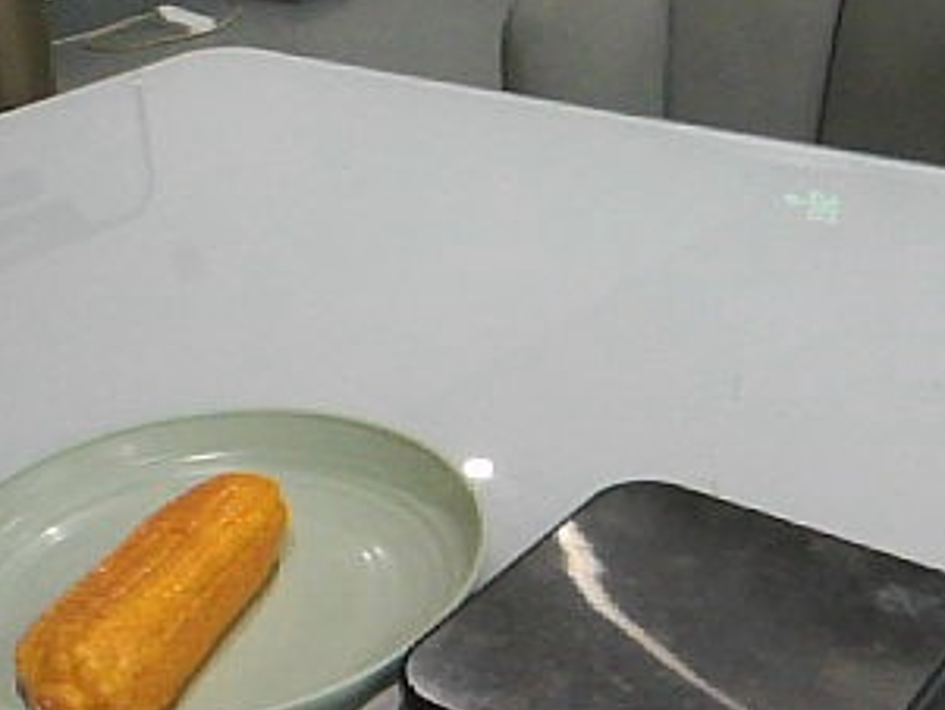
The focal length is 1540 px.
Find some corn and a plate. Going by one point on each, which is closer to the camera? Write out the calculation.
Corn: pixel (133, 629), depth ≈ 47.2 cm
Plate: pixel (384, 541), depth ≈ 57.1 cm
Depths: 47.2 < 57.1
Closer to the camera: corn
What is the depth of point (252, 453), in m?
0.616
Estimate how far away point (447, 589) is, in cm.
53.1
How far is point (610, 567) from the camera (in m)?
0.497
